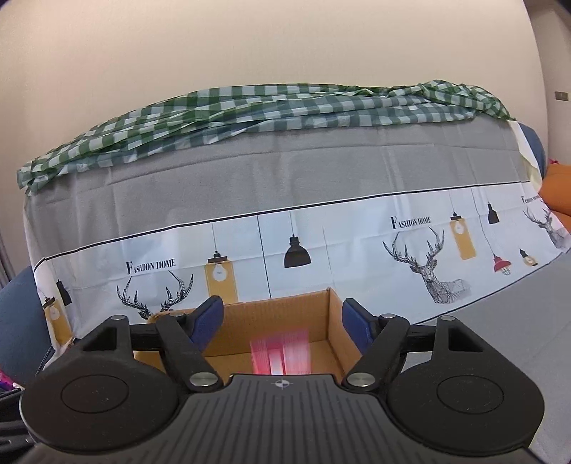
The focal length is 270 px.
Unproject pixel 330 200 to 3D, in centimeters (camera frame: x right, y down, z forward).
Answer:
(10.6, -8.7, 58.1)

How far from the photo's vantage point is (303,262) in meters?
0.573

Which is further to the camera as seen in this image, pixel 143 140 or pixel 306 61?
pixel 306 61

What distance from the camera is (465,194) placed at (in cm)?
63.0

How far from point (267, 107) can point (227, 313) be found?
17.18 inches

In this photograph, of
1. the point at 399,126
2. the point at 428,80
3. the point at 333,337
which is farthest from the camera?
the point at 428,80

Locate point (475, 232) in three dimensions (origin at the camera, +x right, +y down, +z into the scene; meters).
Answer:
(0.540, -0.021, 0.606)

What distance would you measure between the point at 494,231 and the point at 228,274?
29.71 inches

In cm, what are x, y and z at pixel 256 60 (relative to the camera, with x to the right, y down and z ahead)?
(-7.6, -50.9, 63.1)

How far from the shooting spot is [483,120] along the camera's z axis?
66.9 centimetres

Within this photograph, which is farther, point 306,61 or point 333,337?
point 306,61

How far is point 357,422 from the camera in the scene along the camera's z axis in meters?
0.043

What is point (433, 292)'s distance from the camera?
527 mm

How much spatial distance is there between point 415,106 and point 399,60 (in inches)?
9.56

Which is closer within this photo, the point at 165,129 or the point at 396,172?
the point at 165,129

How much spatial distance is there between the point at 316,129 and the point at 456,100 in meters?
0.523

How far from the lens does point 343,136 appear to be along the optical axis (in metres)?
0.583

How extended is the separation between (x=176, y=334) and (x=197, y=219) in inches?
19.55

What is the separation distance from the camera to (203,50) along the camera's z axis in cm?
59.3

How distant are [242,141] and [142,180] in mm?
235

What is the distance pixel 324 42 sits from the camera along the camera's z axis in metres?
0.643

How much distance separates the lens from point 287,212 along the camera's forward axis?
0.569m

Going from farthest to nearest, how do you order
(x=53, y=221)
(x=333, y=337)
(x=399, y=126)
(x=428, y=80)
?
(x=428, y=80), (x=399, y=126), (x=53, y=221), (x=333, y=337)
